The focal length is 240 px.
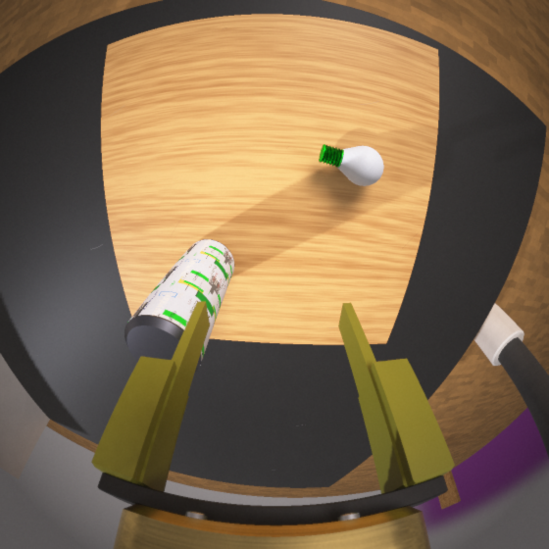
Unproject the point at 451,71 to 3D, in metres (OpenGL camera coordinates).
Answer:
(0.185, 0.212, -0.141)

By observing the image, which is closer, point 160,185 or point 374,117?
point 374,117

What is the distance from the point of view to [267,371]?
327 mm

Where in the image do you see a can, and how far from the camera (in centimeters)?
(179, 301), 14.1 centimeters

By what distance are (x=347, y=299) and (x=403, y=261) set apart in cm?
7.7

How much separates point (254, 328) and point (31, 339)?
552 millimetres

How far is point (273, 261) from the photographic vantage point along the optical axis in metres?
0.248

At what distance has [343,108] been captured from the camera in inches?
6.94

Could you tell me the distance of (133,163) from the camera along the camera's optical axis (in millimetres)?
200

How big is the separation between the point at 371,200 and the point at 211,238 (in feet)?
0.533

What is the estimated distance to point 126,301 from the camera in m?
0.280

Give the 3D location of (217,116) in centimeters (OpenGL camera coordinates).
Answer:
(-5.2, 14.2, -18.3)

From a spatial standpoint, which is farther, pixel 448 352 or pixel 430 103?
pixel 448 352

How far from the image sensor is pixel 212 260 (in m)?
0.201

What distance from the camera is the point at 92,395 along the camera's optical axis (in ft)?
1.373

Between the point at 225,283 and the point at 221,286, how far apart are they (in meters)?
0.015

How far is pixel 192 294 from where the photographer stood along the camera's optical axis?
0.153 metres

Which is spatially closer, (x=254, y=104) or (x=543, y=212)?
(x=254, y=104)

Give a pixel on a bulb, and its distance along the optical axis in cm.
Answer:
(355,163), 17.2 cm
